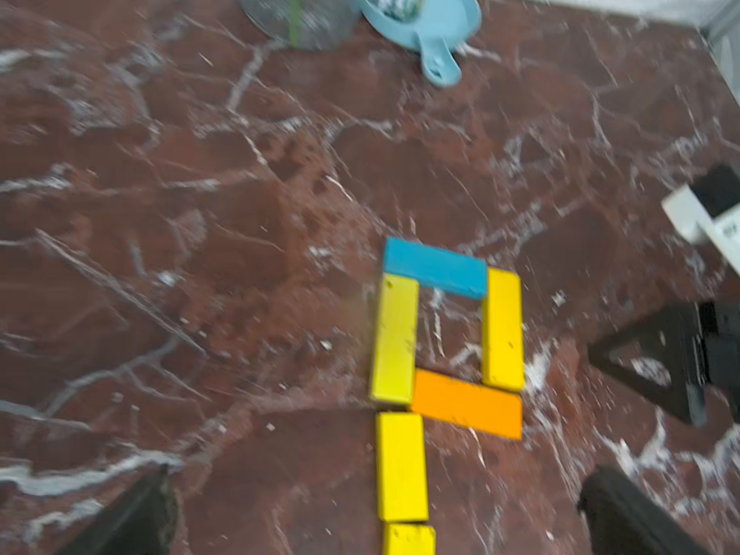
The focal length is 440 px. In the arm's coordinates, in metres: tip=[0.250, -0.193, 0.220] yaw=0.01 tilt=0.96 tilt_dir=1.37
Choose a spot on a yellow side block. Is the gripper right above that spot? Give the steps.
Yellow side block: pixel (502, 308)
Going straight down, the gripper lands at: (283, 478)
Gap right in the picture ≈ 0.167 m
Gap up in the picture ≈ 0.118 m
Picture right, in the arm's axes = (cos(yaw), sin(yaw)) = (cos(0.01), sin(0.01)) = (1.000, 0.010)
Picture up, in the arm's axes = (-sin(yaw), cos(yaw)) = (-0.010, 1.000)
Move = gap right × picture right + gap up × picture up = 0.167 × (1.000, 0.010) + 0.118 × (-0.010, 1.000) = (0.166, 0.120) m
Target = tip + move = (0.250, -0.193) + (0.166, 0.120) = (0.416, -0.073) m
Distance to move = √(0.166² + 0.120²) = 0.205 m
Lined up (within 0.02 m)? 0.205 ≥ 0.02, so no
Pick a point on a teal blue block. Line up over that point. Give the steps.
Teal blue block: pixel (445, 270)
Going straight down, the gripper lands at: (283, 478)
Gap right in the picture ≈ 0.118 m
Gap up in the picture ≈ 0.145 m
Picture right, in the arm's axes = (cos(yaw), sin(yaw)) = (cos(0.01), sin(0.01)) = (1.000, 0.010)
Picture up, in the arm's axes = (-sin(yaw), cos(yaw)) = (-0.010, 1.000)
Move = gap right × picture right + gap up × picture up = 0.118 × (1.000, 0.010) + 0.145 × (-0.010, 1.000) = (0.117, 0.146) m
Target = tip + move = (0.250, -0.193) + (0.117, 0.146) = (0.367, -0.047) m
Distance to move = √(0.117² + 0.146²) = 0.187 m
Lined up already (within 0.02 m)? 0.187 ≥ 0.02, so no
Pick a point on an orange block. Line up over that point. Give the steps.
Orange block: pixel (449, 400)
Going straight down, the gripper lands at: (283, 478)
Gap right in the picture ≈ 0.114 m
Gap up in the picture ≈ 0.047 m
Picture right, in the arm's axes = (cos(yaw), sin(yaw)) = (cos(0.01), sin(0.01)) = (1.000, 0.010)
Picture up, in the arm's axes = (-sin(yaw), cos(yaw)) = (-0.010, 1.000)
Move = gap right × picture right + gap up × picture up = 0.114 × (1.000, 0.010) + 0.047 × (-0.010, 1.000) = (0.114, 0.048) m
Target = tip + move = (0.250, -0.193) + (0.114, 0.048) = (0.364, -0.145) m
Distance to move = √(0.114² + 0.048²) = 0.124 m
Lined up already (within 0.02 m)? 0.124 ≥ 0.02, so no
